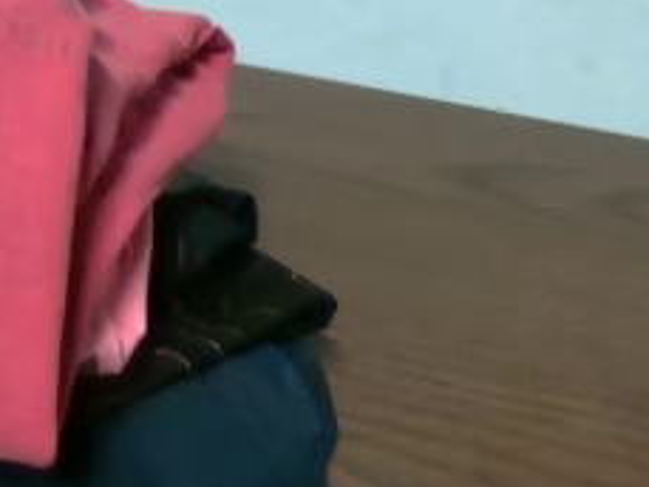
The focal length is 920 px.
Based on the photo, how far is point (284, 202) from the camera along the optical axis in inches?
19.20

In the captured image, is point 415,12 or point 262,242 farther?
point 415,12

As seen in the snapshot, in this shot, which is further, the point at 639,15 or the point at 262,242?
the point at 639,15

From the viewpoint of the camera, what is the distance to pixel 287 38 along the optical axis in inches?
24.11

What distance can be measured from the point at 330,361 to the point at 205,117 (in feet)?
0.367

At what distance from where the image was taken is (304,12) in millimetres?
601

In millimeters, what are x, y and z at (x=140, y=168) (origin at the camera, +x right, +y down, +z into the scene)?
(-51, -21, 279)

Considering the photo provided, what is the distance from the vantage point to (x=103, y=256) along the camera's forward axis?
10.02 inches

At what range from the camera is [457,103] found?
0.604 m

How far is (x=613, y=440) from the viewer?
35.0cm

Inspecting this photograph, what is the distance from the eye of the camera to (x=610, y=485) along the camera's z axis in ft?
1.081

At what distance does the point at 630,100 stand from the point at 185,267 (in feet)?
1.182

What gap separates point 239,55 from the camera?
0.627m

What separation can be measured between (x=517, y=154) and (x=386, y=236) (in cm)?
13.1

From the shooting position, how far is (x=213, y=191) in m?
0.355

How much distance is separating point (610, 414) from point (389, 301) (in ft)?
0.372

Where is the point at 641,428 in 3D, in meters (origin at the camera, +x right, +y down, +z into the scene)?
(0.128, 0.075, 0.355)

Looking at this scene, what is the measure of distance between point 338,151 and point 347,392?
0.202 m

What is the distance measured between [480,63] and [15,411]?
0.430 metres

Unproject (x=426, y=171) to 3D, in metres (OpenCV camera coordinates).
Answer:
(0.059, -0.041, 0.524)
